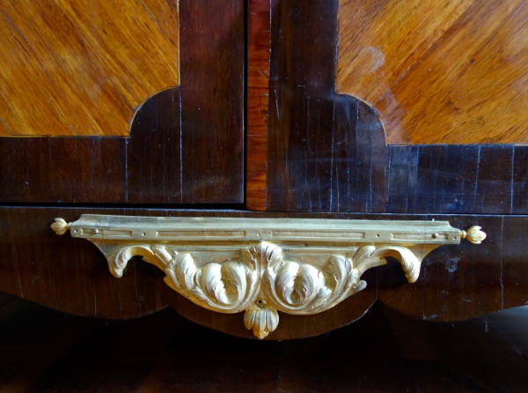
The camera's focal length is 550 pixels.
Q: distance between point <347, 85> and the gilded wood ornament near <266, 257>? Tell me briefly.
approx 0.122 m
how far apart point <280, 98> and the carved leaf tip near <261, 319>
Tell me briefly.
Roughly 0.147 m.
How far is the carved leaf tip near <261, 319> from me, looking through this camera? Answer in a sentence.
I'd estimate 0.366 m.
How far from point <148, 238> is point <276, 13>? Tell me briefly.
About 0.165 m, straight-line.
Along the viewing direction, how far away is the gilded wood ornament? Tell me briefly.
0.351 m or so.
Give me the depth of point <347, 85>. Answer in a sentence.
It's about 0.348 m away.
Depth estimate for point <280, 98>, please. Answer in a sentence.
It's 0.350 m away.
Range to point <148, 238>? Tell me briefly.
Close to 0.354 m.
